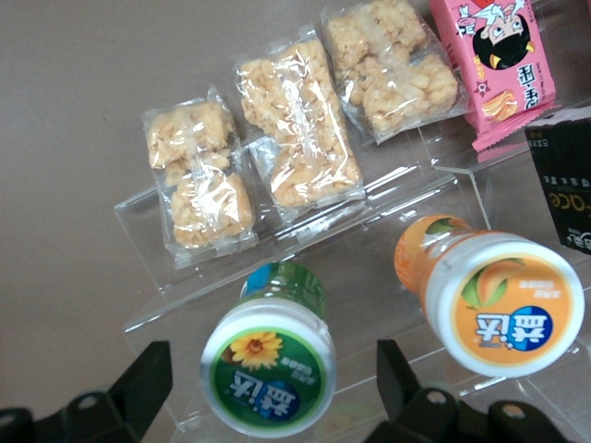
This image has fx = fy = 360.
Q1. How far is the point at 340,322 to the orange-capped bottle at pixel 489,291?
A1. 8 in

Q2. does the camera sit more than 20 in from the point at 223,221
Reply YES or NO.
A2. NO

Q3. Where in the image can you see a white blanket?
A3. Not in view

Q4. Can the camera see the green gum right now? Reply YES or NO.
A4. YES

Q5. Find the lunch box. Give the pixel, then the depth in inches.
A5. Not in the image

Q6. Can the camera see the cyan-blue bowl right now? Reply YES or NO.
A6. NO

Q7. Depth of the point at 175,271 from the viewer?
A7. 12 in

